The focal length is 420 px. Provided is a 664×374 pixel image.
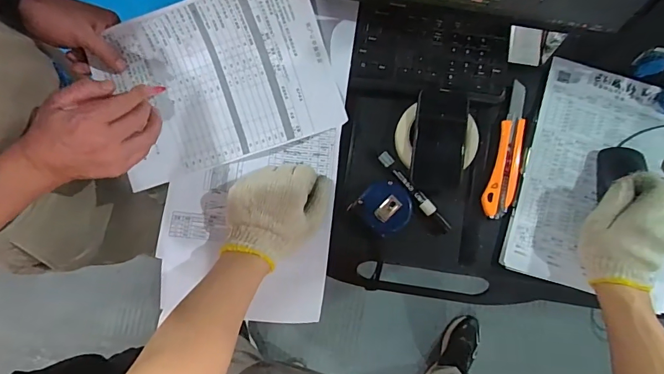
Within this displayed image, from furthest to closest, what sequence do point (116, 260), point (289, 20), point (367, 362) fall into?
point (367, 362) → point (116, 260) → point (289, 20)

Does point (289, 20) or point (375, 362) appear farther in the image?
point (375, 362)

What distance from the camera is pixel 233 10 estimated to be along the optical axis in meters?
0.52

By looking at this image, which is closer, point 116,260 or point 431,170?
point 431,170

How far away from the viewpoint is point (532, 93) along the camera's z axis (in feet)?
1.84

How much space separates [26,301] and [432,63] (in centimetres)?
142.9

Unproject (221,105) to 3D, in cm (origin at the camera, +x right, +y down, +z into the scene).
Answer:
(-14.7, -10.8, 55.5)

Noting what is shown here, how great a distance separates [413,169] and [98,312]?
1.31m

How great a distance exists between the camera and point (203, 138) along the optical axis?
1.828 ft

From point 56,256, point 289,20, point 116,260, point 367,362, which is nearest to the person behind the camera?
point 289,20

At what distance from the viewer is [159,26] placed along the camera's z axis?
53.1 cm

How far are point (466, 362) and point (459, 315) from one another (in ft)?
0.55

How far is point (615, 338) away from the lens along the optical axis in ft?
1.51

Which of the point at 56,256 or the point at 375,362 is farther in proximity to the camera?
the point at 375,362

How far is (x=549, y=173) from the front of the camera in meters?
0.55

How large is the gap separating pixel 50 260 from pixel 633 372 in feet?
2.38

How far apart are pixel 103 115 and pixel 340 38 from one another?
300 millimetres

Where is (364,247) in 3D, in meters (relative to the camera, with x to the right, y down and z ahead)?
(0.042, 0.078, 0.542)

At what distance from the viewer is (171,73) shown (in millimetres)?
549

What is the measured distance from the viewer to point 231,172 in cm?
55.6

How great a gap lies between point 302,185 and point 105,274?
3.895 ft

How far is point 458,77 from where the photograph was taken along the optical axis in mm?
551

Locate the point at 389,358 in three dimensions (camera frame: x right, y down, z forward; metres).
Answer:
(0.189, 0.559, 1.373)
